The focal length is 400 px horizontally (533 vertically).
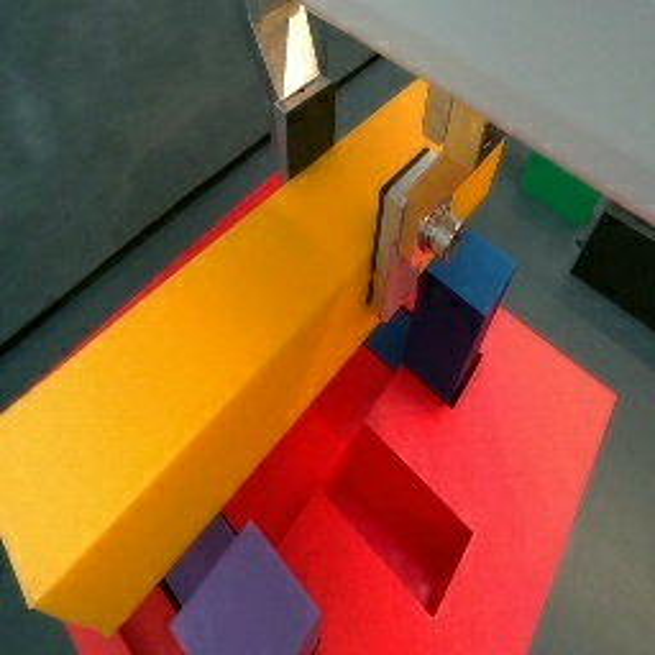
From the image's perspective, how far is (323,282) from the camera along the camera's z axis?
117mm

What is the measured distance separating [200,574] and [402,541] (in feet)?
0.351

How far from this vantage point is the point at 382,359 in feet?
0.741

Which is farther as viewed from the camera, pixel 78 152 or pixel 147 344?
pixel 78 152

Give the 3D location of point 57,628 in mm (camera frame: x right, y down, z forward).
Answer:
(-133, 113, 201)

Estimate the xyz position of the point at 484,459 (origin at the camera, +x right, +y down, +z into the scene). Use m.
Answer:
(0.079, 0.046, 0.190)

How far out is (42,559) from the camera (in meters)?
0.080

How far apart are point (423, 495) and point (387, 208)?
0.120 metres

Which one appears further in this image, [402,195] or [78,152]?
[78,152]

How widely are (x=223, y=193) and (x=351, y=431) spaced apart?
0.224m

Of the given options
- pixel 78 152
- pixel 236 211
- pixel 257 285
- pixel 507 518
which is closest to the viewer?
pixel 257 285

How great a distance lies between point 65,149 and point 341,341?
0.875 feet

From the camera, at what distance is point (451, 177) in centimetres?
10.7

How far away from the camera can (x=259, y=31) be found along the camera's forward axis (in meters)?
0.116

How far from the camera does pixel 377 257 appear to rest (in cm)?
12.2

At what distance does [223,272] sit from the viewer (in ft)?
0.382

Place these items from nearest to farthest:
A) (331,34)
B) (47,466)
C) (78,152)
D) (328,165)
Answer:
(47,466)
(328,165)
(78,152)
(331,34)

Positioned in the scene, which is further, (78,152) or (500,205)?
(500,205)

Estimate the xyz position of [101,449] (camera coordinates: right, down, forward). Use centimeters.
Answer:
(-5.0, 2.0, 9.1)

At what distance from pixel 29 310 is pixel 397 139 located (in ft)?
0.886

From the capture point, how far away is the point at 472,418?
0.200 m

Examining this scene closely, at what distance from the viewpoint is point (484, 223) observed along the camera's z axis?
1.132 ft
